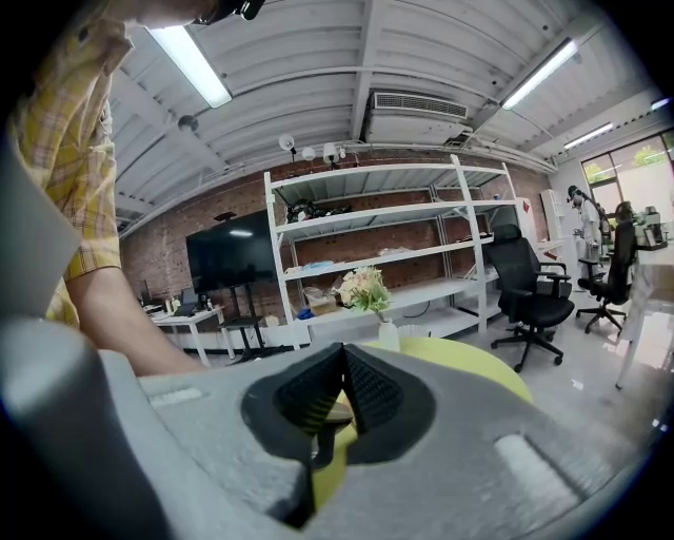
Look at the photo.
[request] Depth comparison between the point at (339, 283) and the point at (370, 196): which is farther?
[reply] Of the point at (339, 283) and the point at (370, 196), the more distant from the viewpoint is the point at (370, 196).
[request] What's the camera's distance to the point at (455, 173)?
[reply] The z-distance from the camera to the point at (455, 173) is 1.61 metres.
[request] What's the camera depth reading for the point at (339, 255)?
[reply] The distance from the camera to the point at (339, 255) is 2.12 metres.
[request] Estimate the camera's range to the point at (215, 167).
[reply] The point at (215, 167) sits 1.87 metres from the camera.
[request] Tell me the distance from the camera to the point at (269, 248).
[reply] In camera coordinates, the point at (269, 248) has a depth of 1.59 metres.
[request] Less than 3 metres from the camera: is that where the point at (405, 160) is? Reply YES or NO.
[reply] YES
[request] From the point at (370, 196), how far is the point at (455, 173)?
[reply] Straight-line distance, the point at (370, 196) to the point at (455, 173): 1.19 metres.
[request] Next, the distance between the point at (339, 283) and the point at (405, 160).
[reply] The Euclidean distance from the point at (339, 283) to the point at (405, 160) measures 2.15 metres.
